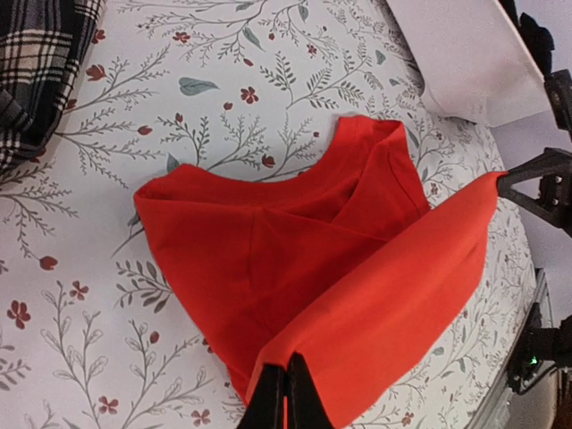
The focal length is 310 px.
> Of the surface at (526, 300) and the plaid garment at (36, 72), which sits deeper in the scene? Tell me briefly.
Looks like the surface at (526, 300).
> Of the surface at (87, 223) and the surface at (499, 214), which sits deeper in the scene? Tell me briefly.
Looks like the surface at (499, 214).
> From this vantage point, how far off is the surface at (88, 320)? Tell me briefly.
15.2 cm from the camera.
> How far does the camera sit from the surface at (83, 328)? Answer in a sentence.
The depth is 14.9 cm.
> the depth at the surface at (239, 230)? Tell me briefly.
Somewhere near 19.7 cm.
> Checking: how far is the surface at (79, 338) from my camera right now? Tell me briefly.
14.6 cm or so.
